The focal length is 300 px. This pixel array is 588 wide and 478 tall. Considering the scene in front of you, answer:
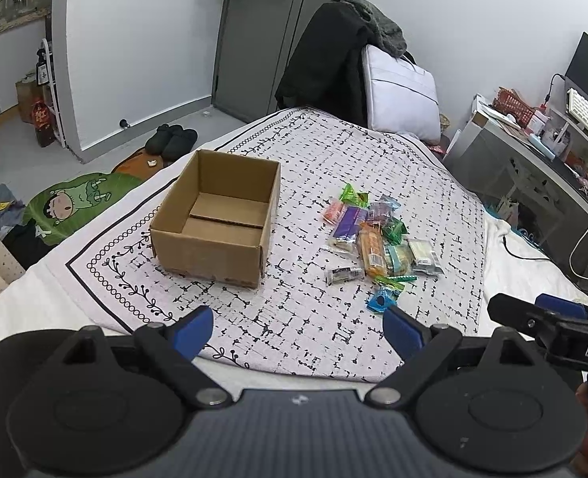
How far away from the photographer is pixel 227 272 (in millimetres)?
394

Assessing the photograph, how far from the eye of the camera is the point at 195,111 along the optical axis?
163.5 centimetres

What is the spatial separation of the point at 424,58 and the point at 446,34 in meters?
0.145

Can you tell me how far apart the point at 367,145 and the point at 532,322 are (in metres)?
0.714

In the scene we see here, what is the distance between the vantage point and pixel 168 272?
1.377 feet

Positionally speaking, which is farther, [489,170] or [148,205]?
[489,170]

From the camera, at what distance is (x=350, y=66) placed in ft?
2.408

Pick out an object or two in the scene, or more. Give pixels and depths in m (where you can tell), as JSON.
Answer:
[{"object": "blue snack packet", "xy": [383, 301]}, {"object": "cluttered desk", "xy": [548, 152]}, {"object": "empty open cardboard box", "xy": [218, 220], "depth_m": 0.498}, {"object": "green mat", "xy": [75, 204], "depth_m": 0.981}, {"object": "white pillow", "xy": [401, 92], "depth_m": 0.799}]

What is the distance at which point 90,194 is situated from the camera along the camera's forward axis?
1033 millimetres

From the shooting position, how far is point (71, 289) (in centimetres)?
35.0

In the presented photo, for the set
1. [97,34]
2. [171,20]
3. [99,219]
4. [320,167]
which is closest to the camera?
[99,219]

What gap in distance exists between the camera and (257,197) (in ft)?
1.766

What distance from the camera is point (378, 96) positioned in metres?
0.767

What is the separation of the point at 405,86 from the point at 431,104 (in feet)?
0.515

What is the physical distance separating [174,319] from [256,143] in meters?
0.459

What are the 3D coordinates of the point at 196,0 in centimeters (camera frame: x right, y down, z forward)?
(-51.0, -122.9, 108.9)

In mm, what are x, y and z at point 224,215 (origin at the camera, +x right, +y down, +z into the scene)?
(-121, -41, 510)

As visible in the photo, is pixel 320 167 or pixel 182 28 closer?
pixel 320 167
